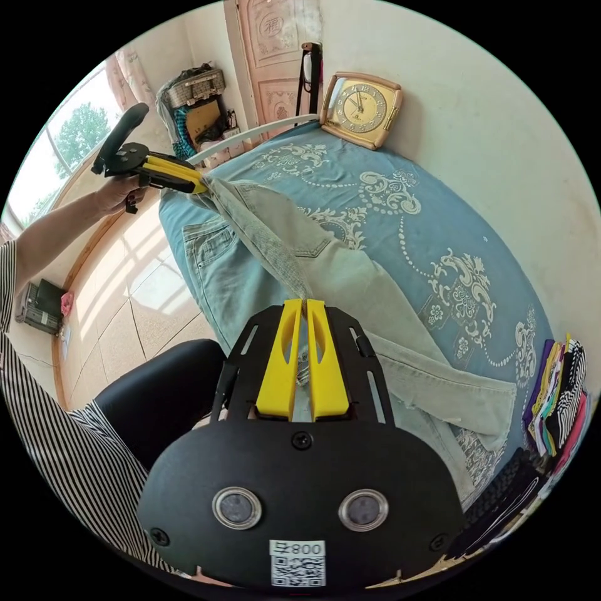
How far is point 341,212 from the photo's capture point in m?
0.41

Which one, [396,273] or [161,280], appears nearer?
[396,273]

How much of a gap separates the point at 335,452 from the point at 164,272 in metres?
1.50

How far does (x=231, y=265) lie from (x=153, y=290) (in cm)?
117.1

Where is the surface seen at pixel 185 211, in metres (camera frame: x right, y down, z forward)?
(-0.362, -0.300, 0.444)

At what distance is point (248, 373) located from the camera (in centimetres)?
7.0

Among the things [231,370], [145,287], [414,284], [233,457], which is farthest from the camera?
[145,287]

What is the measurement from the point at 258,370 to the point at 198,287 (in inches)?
13.51

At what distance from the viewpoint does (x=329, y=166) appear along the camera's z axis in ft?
1.60

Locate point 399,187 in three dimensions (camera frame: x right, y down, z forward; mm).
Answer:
(329, -386, 443)

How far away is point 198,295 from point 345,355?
353 mm

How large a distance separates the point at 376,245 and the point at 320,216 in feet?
0.52

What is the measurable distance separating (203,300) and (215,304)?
34 mm

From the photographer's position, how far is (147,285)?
105.8 cm

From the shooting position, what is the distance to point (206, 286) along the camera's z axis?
0.34 metres

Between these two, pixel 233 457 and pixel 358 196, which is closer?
pixel 233 457

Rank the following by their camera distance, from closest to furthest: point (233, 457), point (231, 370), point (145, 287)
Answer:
point (233, 457) < point (231, 370) < point (145, 287)

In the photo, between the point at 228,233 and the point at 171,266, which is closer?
the point at 228,233

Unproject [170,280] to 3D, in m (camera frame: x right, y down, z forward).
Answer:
(-0.928, -0.183, 1.064)

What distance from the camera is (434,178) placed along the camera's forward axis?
45.9 cm

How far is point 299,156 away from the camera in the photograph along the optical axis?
518mm

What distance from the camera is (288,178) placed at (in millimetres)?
473

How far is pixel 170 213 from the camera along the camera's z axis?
17.90 inches
